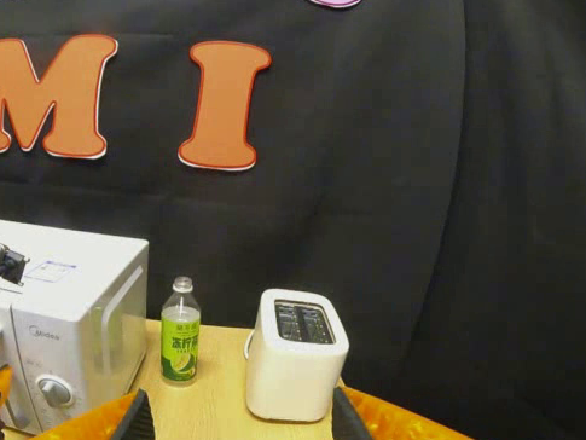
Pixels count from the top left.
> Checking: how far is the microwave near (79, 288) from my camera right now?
Roughly 39.3 centimeters
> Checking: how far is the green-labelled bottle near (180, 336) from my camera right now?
Roughly 55.4 centimeters
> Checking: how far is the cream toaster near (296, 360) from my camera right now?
Roughly 48.1 centimeters
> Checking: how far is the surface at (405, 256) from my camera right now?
Roughly 91.1 centimeters
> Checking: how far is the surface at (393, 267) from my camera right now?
Roughly 91.2 centimeters
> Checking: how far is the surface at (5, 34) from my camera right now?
Roughly 63.3 centimeters
